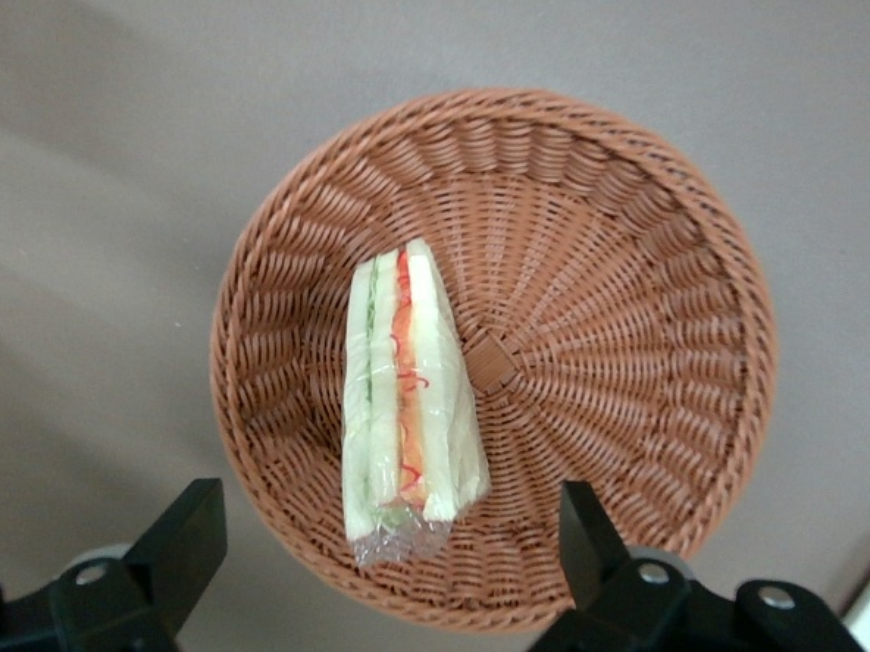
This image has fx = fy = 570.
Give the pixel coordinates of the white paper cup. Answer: not in view
What's the approach distance from the fingertips to the triangular white-bread sandwich at <407, 392> in centimetres? A rough figure will do. Spell it out. Answer: ten centimetres
Do you have the round reddish-brown woven wicker basket in sight? Yes or no? Answer: yes
